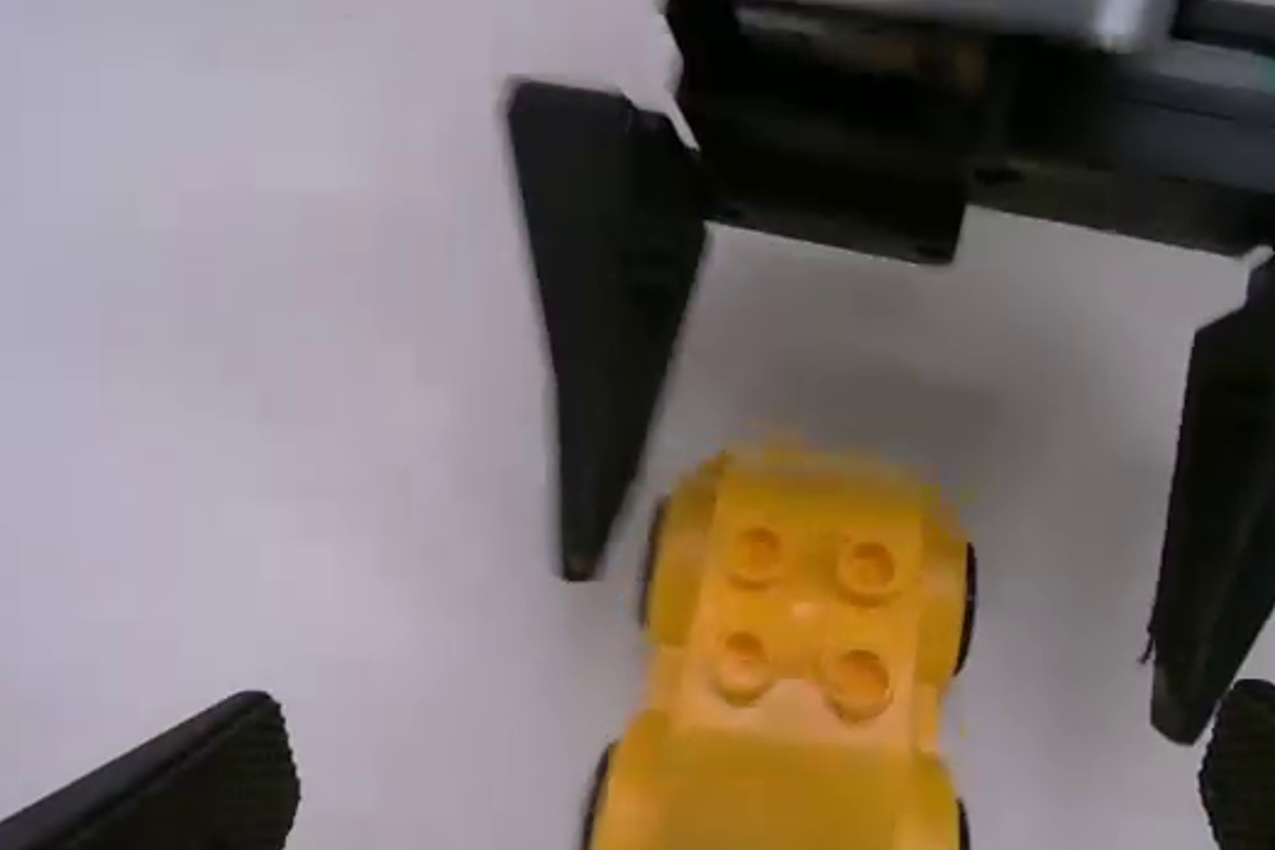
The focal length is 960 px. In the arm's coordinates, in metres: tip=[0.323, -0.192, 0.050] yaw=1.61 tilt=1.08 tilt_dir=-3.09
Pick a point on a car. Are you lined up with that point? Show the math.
Car: pixel (780, 780)
Where the gripper would land, going straight down: (764, 836)
Offset right in the image ≈ 0.002 m
Offset up in the image ≈ 0.006 m
Image right, in the arm's axes = (cos(yaw), sin(yaw)) = (cos(1.61), sin(1.61)) = (-0.039, 0.999)
Image up, in the arm's axes = (-sin(yaw), cos(yaw)) = (-0.999, -0.039)
Move = offset right × image right + offset up × image up = 0.002 × (-0.039, 0.999) + 0.006 × (-0.999, -0.039) = (-0.006, 0.002) m
New position = tip + move = (0.323, -0.192) + (-0.006, 0.002) = (0.317, -0.190) m
Distance to move = √((-0.006)² + 0.002²) = 0.006 m
Lined up (within 0.02 m)? 0.006 < 0.02, so yes
